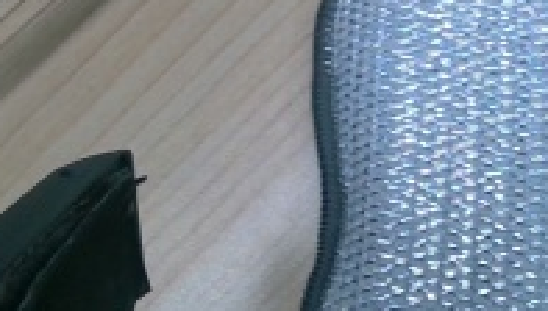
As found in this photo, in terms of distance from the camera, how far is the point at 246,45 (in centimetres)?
18.1

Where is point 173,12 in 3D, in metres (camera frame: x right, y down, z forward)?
(-0.030, -0.044, 0.189)

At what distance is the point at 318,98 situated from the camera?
0.171m

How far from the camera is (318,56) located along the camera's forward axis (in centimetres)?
17.4

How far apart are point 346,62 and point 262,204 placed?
4.6cm

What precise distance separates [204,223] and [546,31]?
10.9 centimetres

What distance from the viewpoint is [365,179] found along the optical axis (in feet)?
0.529

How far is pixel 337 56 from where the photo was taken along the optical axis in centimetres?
17.2

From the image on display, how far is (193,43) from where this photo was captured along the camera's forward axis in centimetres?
18.5

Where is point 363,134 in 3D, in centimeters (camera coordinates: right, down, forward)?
(2.5, -0.6, 16.4)

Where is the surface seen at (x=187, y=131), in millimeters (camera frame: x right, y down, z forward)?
(-24, -7, 177)

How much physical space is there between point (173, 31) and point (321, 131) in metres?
0.057

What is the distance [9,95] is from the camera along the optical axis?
0.191 metres

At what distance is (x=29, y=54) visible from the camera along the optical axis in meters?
0.194

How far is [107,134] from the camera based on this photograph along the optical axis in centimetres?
18.2
